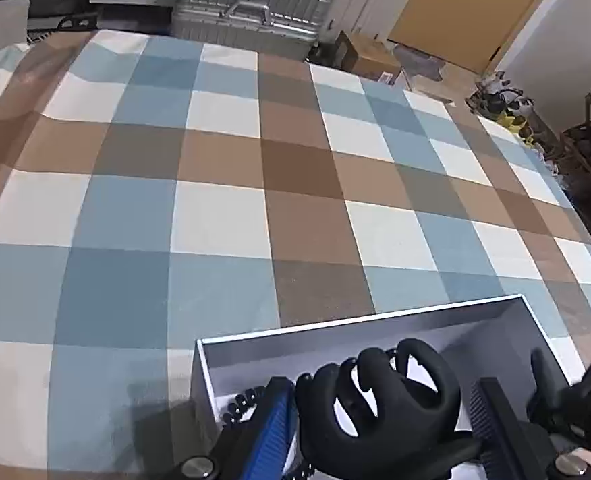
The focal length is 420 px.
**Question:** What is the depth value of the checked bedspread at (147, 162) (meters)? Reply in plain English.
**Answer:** Maybe 0.285 metres.

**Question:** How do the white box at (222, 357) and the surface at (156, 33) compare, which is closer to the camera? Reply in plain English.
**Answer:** The white box at (222, 357), by the look of it.

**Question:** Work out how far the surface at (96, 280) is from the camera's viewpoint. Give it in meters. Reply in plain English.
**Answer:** 0.214 metres.

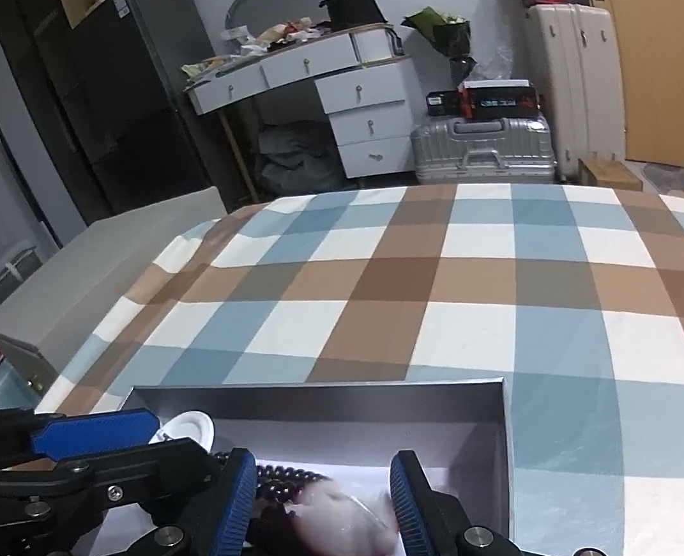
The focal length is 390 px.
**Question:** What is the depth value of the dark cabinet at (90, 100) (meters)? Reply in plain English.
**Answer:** Maybe 1.749 metres.

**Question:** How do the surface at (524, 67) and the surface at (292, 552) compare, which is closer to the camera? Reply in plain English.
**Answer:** The surface at (292, 552), by the look of it.

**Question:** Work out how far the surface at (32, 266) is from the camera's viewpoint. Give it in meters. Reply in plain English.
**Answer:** 1.319 metres.

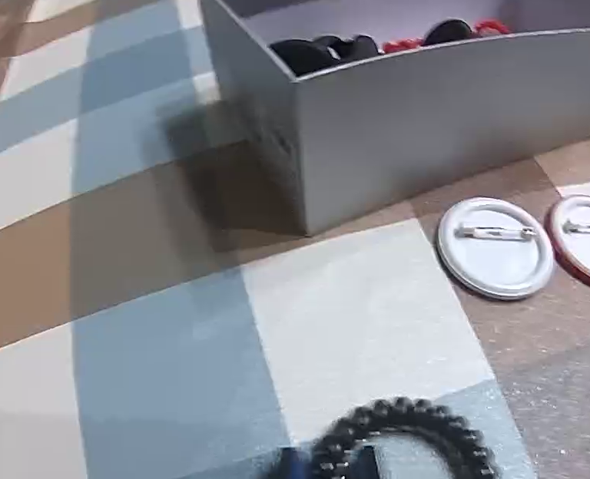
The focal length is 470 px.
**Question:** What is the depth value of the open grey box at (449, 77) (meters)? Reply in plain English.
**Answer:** Maybe 0.130 metres.

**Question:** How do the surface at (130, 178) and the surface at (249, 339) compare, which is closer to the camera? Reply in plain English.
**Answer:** The surface at (249, 339), by the look of it.

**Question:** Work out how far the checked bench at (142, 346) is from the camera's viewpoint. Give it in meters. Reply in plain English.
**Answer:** 0.144 metres.

